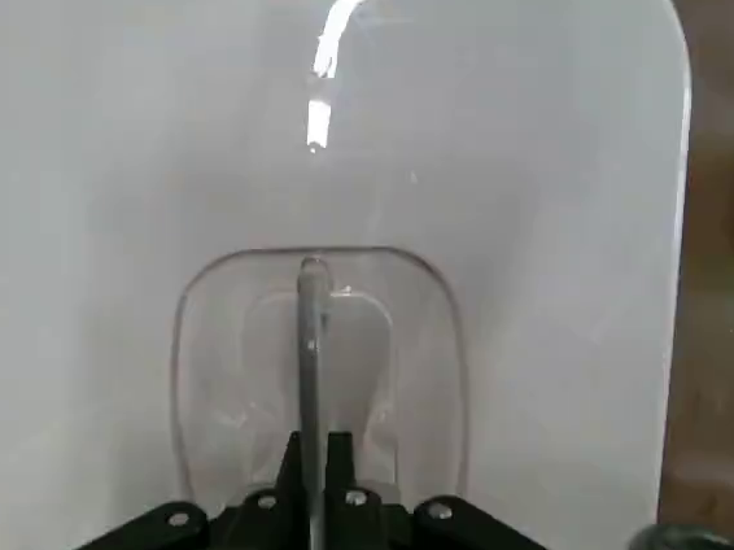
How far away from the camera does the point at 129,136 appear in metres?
0.139

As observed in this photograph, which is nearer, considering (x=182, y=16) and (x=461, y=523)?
(x=461, y=523)

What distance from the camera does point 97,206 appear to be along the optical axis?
0.140 metres

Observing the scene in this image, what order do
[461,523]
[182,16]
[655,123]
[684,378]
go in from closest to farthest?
[461,523] < [182,16] < [655,123] < [684,378]

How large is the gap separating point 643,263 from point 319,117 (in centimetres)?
11.3

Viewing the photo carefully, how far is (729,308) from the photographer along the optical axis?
0.601 meters

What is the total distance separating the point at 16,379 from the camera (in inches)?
5.72

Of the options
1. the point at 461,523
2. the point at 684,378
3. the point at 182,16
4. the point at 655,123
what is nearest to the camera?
the point at 461,523

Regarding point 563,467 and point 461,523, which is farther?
point 563,467

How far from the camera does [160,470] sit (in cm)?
15.6

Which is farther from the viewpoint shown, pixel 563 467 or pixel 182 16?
pixel 563 467

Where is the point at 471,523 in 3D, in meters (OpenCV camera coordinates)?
(0.020, 0.049, 0.098)

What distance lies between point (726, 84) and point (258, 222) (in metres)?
0.595

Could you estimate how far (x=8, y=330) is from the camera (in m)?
0.143

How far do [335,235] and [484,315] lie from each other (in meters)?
0.053

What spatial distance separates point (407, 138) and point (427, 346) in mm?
65

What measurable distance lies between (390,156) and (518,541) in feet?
0.340

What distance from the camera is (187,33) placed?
5.38 inches

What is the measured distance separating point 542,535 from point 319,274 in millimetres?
121

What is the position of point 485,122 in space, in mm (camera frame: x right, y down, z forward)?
(35, -45, 150)

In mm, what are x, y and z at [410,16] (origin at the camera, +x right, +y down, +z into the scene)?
(12, -74, 143)

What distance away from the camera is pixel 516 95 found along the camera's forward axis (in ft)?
0.491

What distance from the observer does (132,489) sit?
0.156m
